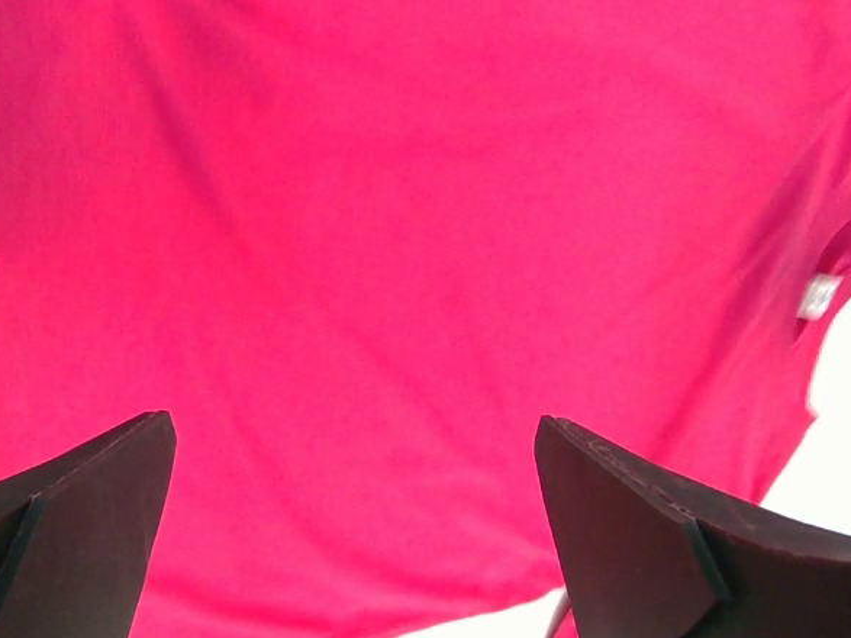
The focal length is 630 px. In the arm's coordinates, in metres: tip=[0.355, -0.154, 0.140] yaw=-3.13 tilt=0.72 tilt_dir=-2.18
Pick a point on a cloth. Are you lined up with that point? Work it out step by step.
Cloth: at (366, 231)
Going straight down, the gripper lands at: (214, 310)
Offset right in the picture ≈ 0.067 m
Offset up in the picture ≈ 0.029 m
Picture right, in the arm's axes = (cos(yaw), sin(yaw)) = (cos(-3.13), sin(-3.13)) = (-1.000, -0.012)
Picture up, in the arm's axes = (-sin(yaw), cos(yaw)) = (0.012, -1.000)
Move = offset right × picture right + offset up × picture up = 0.067 × (-1.000, -0.012) + 0.029 × (0.012, -1.000) = (-0.067, -0.030) m
Target = tip + move = (0.355, -0.154) + (-0.067, -0.030) = (0.288, -0.184) m
Length of the move = √((-0.067)² + (-0.030)²) = 0.073 m
Lined up (within 0.02 m)? 0.073 ≥ 0.02, so no
